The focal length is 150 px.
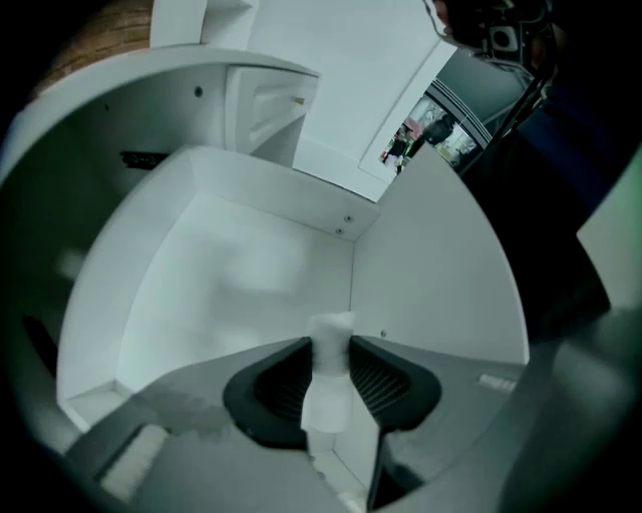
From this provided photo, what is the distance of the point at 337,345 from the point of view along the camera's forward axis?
0.339 ft

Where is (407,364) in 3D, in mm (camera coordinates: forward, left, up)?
(59, -40, -51)

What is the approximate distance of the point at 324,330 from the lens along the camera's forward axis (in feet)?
0.341

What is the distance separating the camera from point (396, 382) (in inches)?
2.25

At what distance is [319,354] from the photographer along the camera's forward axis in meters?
0.103

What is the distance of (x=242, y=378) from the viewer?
0.155ft

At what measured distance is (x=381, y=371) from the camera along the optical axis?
0.069 meters

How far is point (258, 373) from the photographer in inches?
2.06

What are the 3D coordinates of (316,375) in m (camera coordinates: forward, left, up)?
(0.104, 0.007, -0.094)

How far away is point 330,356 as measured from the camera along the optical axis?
103 millimetres

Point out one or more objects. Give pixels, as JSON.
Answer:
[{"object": "open drawer", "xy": [422, 270]}]
